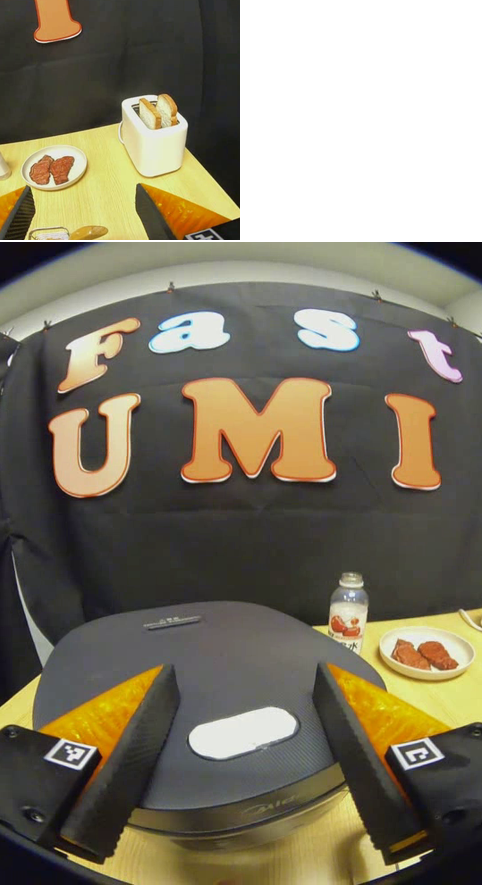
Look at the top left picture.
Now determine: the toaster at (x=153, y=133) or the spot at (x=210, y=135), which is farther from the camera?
The spot at (x=210, y=135)
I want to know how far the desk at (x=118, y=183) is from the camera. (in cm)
55.5 cm
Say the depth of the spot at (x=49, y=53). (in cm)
66.4 cm
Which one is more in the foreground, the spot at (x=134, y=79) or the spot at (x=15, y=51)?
The spot at (x=15, y=51)
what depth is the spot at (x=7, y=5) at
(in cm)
52.7 cm
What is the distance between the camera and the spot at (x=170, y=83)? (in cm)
85.6 cm
